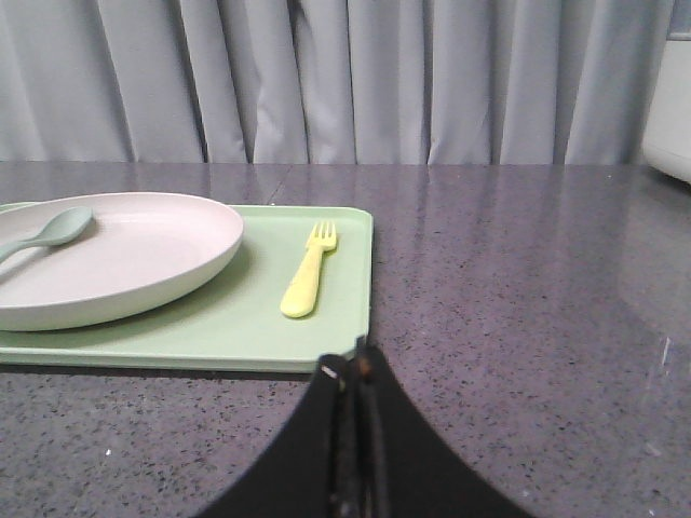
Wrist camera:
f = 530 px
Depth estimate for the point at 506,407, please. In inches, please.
~10.2 in
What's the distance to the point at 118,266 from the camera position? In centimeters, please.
~41.2 cm
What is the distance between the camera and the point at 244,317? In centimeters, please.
~34.0 cm
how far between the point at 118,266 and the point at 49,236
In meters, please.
~0.078 m
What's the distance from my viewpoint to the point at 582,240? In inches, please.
~18.3 in
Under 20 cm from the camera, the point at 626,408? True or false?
false
